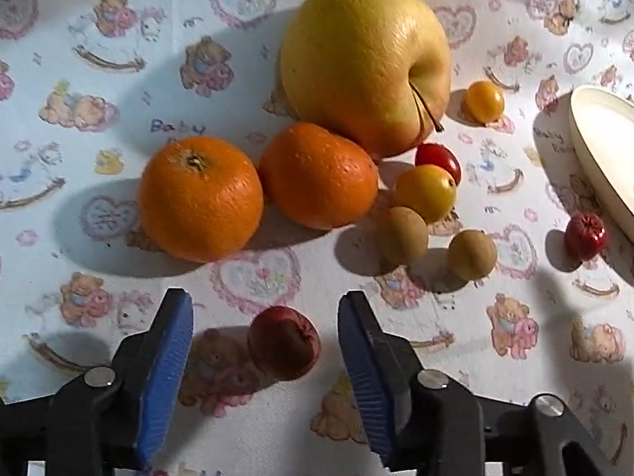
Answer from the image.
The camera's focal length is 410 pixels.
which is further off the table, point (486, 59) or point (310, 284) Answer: It's point (486, 59).
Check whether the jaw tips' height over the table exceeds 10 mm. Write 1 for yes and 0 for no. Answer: 1
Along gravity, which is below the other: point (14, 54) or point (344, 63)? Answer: Point (14, 54) is lower.
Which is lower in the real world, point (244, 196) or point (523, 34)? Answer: It's point (244, 196).
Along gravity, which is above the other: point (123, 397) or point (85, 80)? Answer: It's point (123, 397).
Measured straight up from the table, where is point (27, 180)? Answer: Its height is 0 mm.
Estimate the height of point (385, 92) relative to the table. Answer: Its height is 54 mm.
